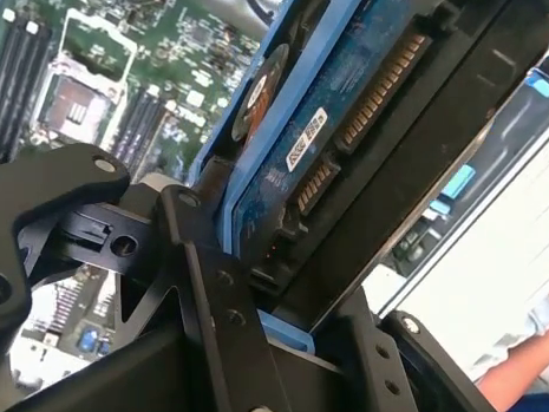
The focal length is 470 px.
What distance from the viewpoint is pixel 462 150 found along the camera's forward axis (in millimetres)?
92

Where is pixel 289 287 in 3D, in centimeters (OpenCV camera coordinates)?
(0.3, 1.9, 10.9)

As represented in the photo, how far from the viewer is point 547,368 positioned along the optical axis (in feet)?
3.515

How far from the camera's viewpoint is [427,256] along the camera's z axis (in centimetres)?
38.3

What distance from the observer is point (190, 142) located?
0.471 m

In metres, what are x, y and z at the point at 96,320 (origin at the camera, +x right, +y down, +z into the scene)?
(-0.174, 0.112, 0.443)

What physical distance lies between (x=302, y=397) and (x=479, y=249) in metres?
0.556

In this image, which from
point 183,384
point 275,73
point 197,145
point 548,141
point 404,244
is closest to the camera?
point 183,384

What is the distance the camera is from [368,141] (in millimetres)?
98

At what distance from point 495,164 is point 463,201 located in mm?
34

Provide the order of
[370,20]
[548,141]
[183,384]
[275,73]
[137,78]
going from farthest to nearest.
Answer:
1. [137,78]
2. [548,141]
3. [275,73]
4. [370,20]
5. [183,384]

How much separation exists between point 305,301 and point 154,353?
44mm

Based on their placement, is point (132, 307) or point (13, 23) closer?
point (132, 307)

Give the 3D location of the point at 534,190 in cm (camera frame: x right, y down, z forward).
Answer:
(29.4, -1.7, 55.1)

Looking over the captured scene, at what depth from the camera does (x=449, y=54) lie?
8.9 centimetres

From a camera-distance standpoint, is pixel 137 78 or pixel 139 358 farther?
pixel 137 78

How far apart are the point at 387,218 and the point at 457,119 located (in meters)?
0.023

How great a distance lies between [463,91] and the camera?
0.089 meters

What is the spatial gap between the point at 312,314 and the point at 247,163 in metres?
0.046

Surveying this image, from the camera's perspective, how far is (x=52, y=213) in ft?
0.281

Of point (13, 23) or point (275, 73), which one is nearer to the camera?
point (275, 73)

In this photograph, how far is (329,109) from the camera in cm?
10.7

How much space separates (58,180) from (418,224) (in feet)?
1.127
